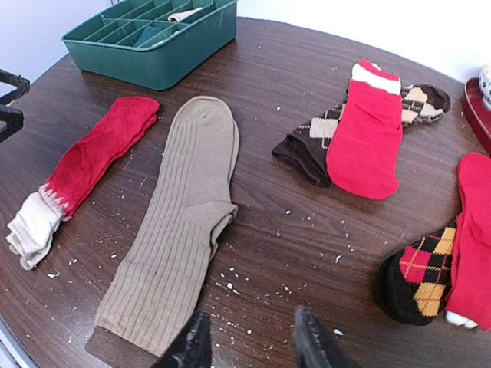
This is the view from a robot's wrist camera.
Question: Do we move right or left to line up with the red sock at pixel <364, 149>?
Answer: right

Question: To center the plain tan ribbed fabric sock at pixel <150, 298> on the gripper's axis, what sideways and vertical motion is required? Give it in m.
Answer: left 0.089 m, down 0.090 m

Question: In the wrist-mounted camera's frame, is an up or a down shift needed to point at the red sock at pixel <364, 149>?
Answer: up

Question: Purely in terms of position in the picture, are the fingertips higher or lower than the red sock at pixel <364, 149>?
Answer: lower

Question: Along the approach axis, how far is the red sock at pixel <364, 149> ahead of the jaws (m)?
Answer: 0.205 m

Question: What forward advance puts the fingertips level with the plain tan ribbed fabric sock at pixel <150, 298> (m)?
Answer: 0.086 m

